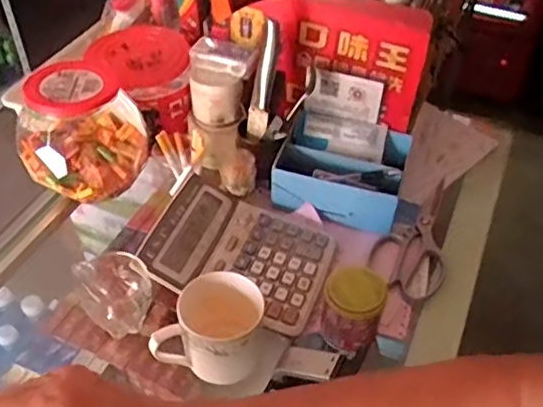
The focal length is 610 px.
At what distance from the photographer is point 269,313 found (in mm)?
659

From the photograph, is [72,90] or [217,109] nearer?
[72,90]

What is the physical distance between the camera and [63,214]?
2.725ft

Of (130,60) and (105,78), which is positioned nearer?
(105,78)

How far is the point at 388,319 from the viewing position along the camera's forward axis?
0.684 metres

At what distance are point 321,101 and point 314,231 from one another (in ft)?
0.552

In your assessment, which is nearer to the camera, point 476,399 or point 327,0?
point 476,399

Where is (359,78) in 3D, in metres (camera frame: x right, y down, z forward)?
(0.109, -0.153, 0.760)

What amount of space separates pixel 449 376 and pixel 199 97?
0.514m

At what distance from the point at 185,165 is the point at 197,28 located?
201 mm

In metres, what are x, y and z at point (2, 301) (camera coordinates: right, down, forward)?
(-0.437, 0.161, 1.025)

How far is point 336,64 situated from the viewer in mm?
764

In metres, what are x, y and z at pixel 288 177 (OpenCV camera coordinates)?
(0.021, -0.031, 0.750)

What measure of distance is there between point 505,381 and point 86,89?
54.0 cm

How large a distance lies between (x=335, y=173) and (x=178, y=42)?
0.885ft

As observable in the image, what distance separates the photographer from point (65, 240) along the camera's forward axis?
1530 mm

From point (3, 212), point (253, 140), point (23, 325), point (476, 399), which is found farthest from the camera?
point (3, 212)

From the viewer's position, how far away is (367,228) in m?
0.745

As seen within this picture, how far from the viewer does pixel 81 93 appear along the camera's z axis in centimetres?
70.0

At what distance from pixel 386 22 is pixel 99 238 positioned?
3.273ft

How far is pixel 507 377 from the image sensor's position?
1.218 feet

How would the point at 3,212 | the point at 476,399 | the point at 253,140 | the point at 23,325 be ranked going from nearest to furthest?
the point at 476,399 < the point at 253,140 < the point at 23,325 < the point at 3,212

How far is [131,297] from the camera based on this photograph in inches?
25.98
